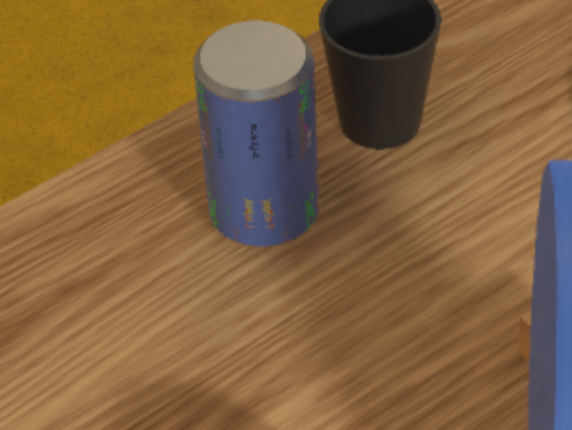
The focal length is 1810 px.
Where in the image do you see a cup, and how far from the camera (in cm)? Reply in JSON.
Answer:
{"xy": [380, 84], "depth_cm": 107.3}

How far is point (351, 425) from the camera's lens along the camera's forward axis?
97.1 centimetres

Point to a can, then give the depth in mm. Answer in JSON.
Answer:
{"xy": [257, 133], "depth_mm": 997}

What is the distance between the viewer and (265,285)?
3.429 ft

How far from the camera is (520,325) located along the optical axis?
0.985 m

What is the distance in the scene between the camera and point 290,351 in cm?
100.9

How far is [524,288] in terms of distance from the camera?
3.395ft

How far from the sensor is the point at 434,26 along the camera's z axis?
1.082 metres

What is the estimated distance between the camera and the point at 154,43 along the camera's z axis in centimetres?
252.9
